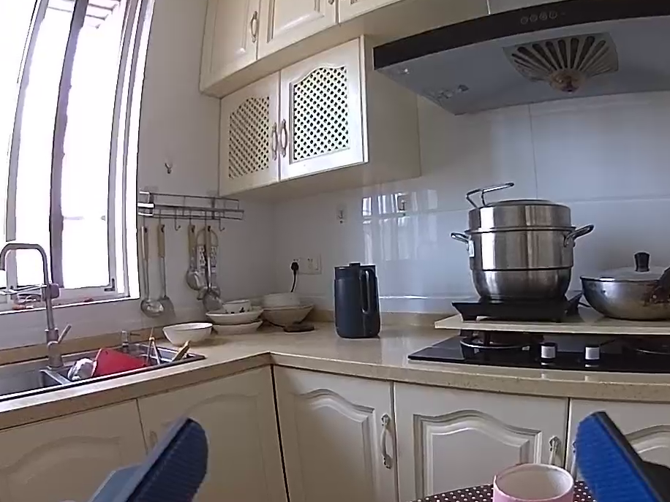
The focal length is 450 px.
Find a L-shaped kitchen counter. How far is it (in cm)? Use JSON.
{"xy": [314, 352], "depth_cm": 122.3}
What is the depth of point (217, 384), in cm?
107.6
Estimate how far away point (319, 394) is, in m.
1.158
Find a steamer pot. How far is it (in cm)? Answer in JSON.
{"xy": [522, 250], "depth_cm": 104.6}
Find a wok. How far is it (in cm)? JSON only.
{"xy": [643, 294], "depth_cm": 84.9}
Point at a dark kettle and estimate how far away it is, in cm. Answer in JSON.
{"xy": [358, 301], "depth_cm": 139.2}
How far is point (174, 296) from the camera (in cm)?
155.9
